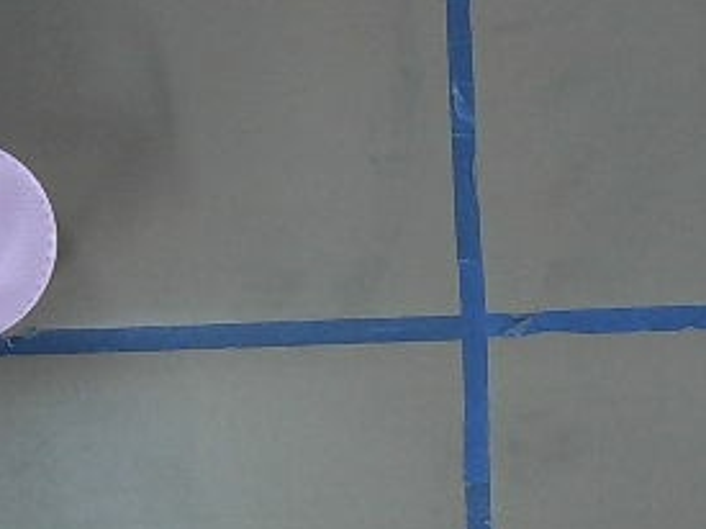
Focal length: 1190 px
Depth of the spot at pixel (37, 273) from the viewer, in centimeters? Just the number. 46.7
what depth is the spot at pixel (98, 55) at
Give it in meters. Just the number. 0.482
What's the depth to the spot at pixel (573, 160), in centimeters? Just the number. 48.0
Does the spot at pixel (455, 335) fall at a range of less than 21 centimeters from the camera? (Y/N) N
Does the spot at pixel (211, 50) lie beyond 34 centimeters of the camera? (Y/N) Y
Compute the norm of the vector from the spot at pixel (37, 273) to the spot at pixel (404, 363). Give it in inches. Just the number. 5.9
